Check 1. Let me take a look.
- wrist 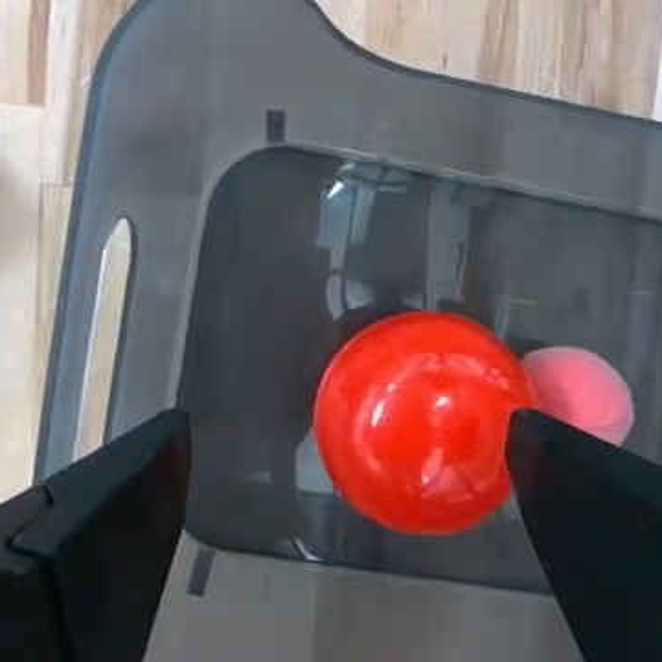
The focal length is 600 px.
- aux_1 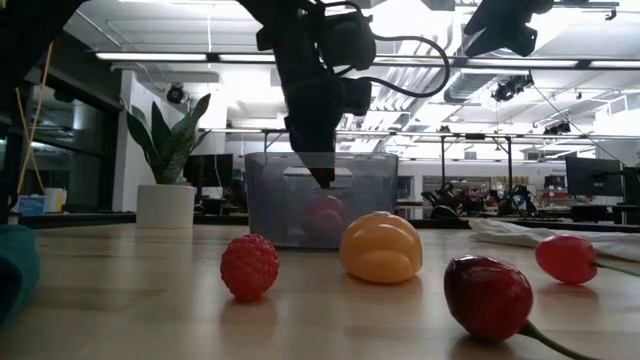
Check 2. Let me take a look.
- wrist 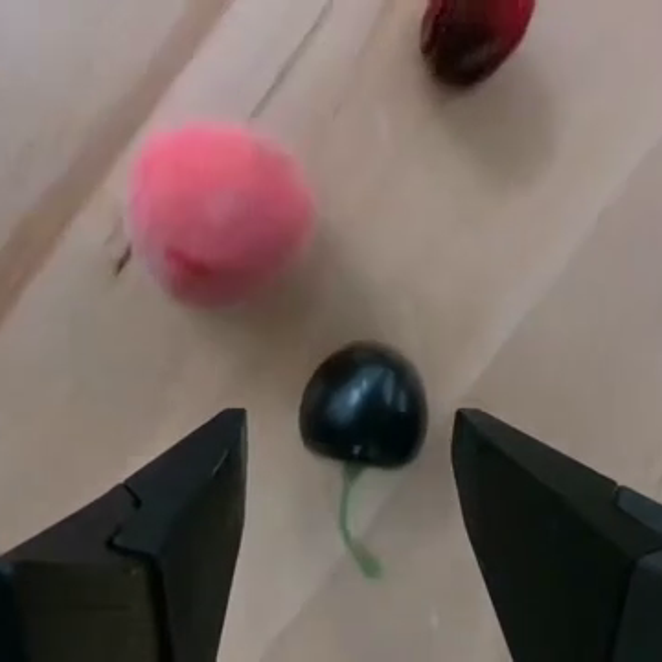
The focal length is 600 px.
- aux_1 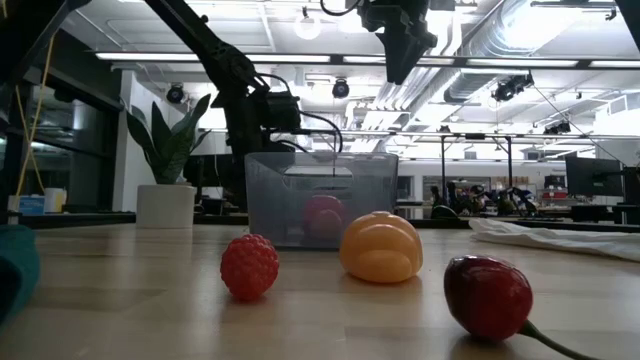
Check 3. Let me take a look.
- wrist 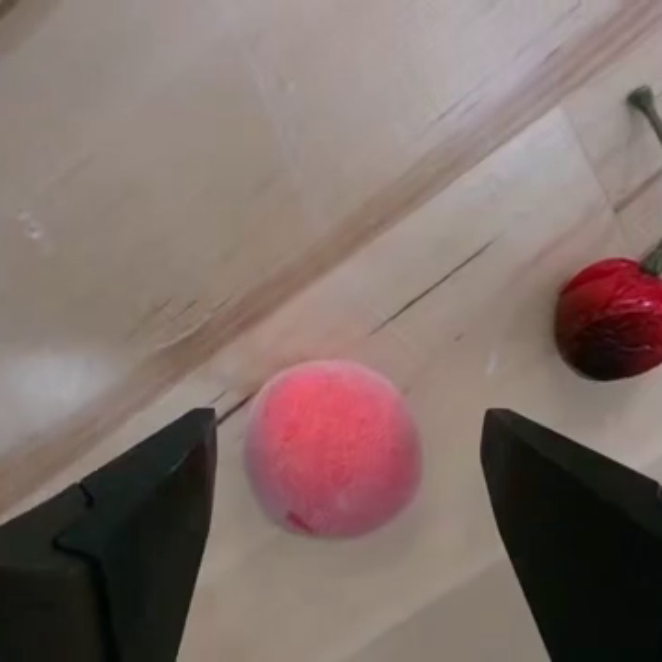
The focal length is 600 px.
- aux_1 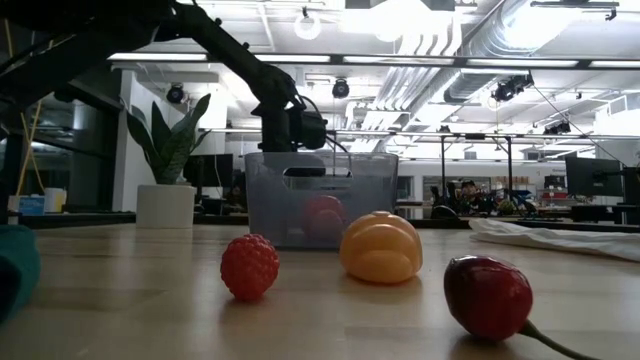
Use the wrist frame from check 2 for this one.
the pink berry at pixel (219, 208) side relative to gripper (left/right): Left.
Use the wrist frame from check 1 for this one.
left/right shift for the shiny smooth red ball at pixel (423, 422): Right by 1.6 cm.
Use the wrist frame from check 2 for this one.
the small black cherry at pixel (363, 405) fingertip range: 0.7 cm.
